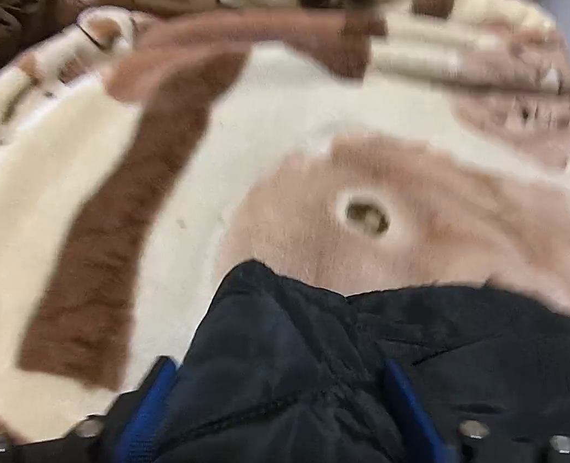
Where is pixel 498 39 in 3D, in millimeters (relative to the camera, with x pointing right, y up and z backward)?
(332, 314, -388)

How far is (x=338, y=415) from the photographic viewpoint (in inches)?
3.90

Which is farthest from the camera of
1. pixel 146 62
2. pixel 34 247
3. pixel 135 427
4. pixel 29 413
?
pixel 146 62

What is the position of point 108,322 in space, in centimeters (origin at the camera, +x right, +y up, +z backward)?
(-9.4, -4.6, -15.6)

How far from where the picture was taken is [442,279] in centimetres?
20.6

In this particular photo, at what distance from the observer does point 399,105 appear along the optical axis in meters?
0.33

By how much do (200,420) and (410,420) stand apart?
0.214 ft

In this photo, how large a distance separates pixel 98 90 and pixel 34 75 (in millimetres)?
87

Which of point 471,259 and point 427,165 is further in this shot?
point 427,165

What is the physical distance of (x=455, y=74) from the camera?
0.37 m

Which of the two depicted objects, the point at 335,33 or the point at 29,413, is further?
the point at 335,33

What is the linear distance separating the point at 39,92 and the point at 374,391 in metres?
0.37

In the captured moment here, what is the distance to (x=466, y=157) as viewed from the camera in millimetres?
291

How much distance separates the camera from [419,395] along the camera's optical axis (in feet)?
0.29

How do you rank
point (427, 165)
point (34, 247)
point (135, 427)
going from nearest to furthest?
point (135, 427) → point (34, 247) → point (427, 165)

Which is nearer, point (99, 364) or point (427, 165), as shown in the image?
point (99, 364)

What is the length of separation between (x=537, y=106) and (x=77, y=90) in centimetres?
60.5

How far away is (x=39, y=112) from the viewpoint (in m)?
0.23

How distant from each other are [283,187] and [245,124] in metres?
0.07

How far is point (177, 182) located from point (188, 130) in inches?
2.12

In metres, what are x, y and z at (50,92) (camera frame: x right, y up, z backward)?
(-0.234, 0.150, -0.260)

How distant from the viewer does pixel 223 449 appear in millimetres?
85

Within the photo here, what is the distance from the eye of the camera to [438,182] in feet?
0.84
